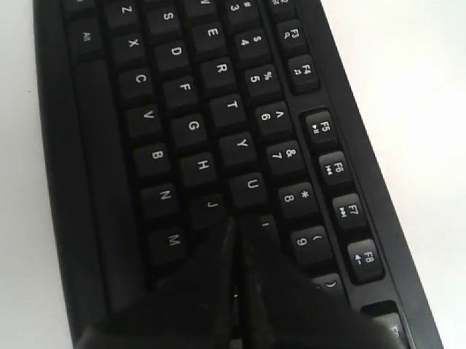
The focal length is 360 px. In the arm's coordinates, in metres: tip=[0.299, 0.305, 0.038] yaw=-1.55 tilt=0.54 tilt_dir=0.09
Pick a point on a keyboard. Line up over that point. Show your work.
Keyboard: pixel (183, 109)
Going straight down, the gripper lands at: (237, 254)
Error right in the image: about -0.026 m
Error up in the image: about 0.064 m
Image right, in the arm's axes = (cos(yaw), sin(yaw)) = (cos(-1.55), sin(-1.55)) = (0.021, -1.000)
Image up, in the arm's axes = (-sin(yaw), cos(yaw)) = (1.000, 0.021)
Move = error right * image right + error up * image up = -0.026 * (0.021, -1.000) + 0.064 * (1.000, 0.021) = (0.063, 0.027) m
Goal = tip + move = (0.299, 0.305) + (0.063, 0.027) = (0.362, 0.332) m
Length of the move = sqrt(0.063^2 + 0.027^2) = 0.069 m
Lined up before moving (within 0.02 m)? 0.069 >= 0.02, so no
